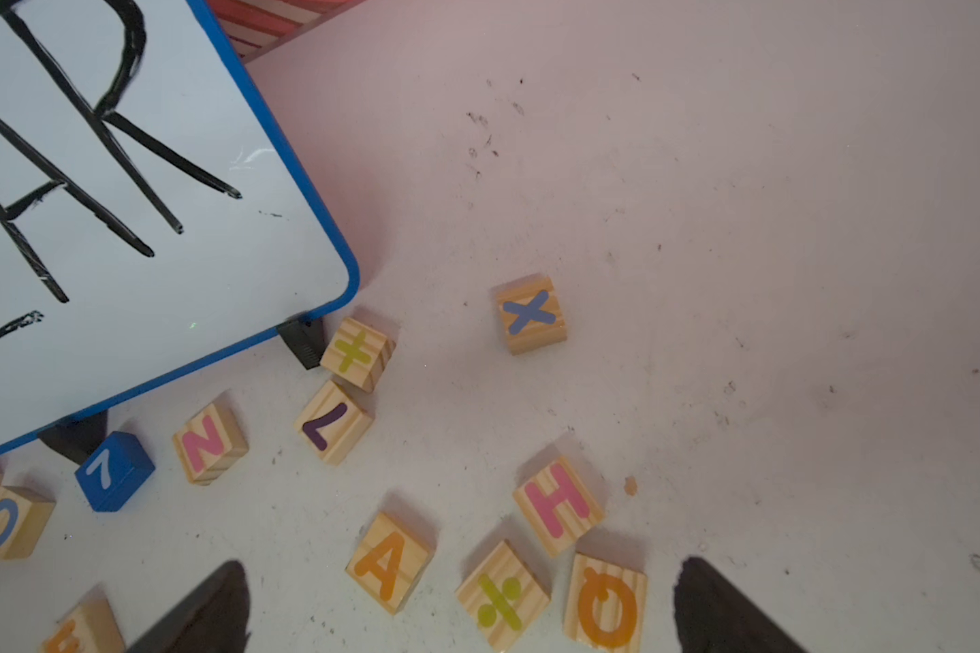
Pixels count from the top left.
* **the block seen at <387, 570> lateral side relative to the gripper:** Left.
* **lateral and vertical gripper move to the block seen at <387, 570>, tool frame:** Left: 4 cm / down: 10 cm.
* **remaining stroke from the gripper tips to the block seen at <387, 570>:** 8 cm.
